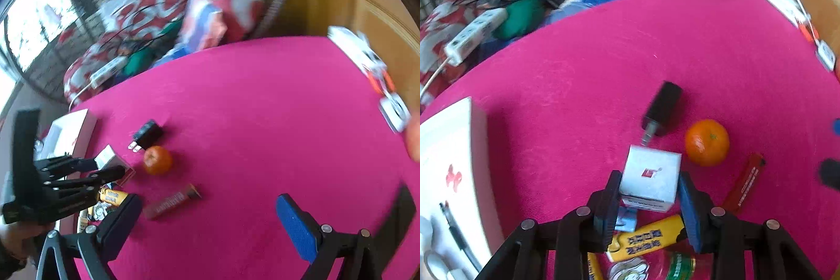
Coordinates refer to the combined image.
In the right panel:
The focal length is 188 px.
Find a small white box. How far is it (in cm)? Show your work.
Location: (651, 178)
Edge pixels: (622, 174), (677, 184)
Size in the image = √((677 − 622)² + (184 − 174)²) = 56 px
True size ≈ 3.1 cm
Depth = focal length × true size / size in the image = 188 × 3.1 / 56 = 10.4 cm
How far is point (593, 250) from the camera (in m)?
0.064
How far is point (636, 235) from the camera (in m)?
0.131
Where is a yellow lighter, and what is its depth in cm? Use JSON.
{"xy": [647, 238], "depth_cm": 13.0}
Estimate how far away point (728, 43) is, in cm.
22.7
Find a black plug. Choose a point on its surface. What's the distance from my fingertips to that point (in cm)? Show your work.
Where the fingertips would meet: pixel (648, 180), depth ≈ 13.1 cm
Black plug: pixel (663, 109), depth ≈ 15.3 cm
Forward = object depth − fingertip depth = 15.3 − 13.1 = 2.2 cm
Right of the fingertips ≈ 1.3 cm
Down from the fingertips ≈ -5.3 cm
Total distance = √(forward² + right² + down²) = √(2.2² + 1.3² + (-5.3)²) = 5.9 cm
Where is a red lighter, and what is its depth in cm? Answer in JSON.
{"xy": [745, 184], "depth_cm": 15.5}
